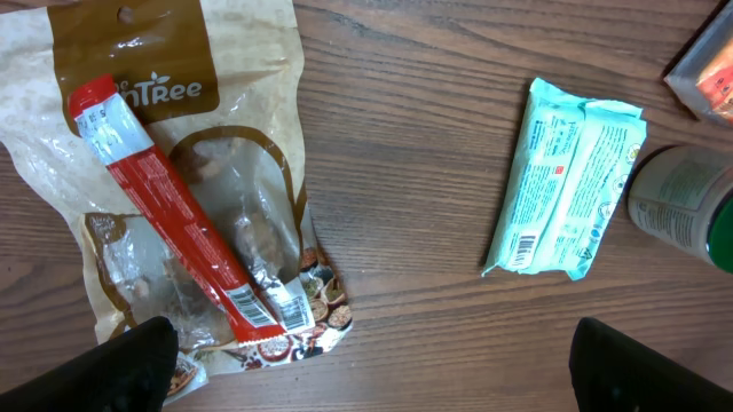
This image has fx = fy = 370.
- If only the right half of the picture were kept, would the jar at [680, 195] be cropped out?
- no
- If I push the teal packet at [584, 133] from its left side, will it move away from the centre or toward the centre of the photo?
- away from the centre
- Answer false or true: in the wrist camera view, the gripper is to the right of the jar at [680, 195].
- false
